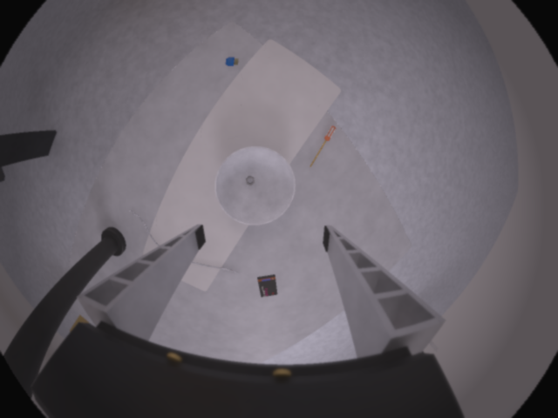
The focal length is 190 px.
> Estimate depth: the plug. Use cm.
34.4 cm
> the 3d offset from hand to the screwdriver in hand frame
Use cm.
right by 12.0 cm, then up by 8.8 cm, then forward by 32.8 cm
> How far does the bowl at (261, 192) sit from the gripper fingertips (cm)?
31.2 cm
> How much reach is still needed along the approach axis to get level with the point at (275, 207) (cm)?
28.6 cm
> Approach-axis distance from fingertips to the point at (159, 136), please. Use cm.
26.5 cm
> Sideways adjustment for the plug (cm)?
left by 9.9 cm
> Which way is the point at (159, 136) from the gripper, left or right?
left
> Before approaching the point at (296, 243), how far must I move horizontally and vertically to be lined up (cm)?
right by 5.5 cm, then down by 18.9 cm
